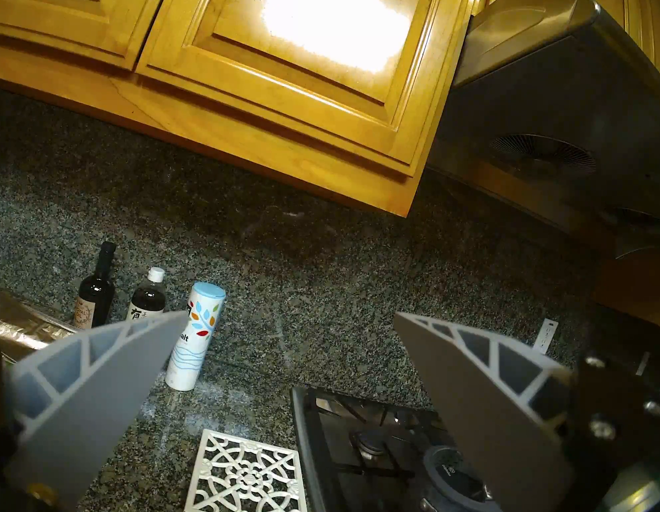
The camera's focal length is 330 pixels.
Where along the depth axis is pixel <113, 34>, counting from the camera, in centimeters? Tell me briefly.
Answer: Pixel <113, 34> lies at roughly 32.9 centimeters from the camera.
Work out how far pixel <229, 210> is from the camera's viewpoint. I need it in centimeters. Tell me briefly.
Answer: From the lens, pixel <229, 210> is about 70.2 centimeters away.
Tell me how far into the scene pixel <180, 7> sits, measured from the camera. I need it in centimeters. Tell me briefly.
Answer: The distance from the camera to pixel <180, 7> is 34.4 centimeters.
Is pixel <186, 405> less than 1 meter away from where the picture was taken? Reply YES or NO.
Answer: YES
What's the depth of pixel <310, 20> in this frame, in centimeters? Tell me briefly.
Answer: The camera is separated from pixel <310, 20> by 39.0 centimeters.
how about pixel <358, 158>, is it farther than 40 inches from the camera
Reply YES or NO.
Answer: NO
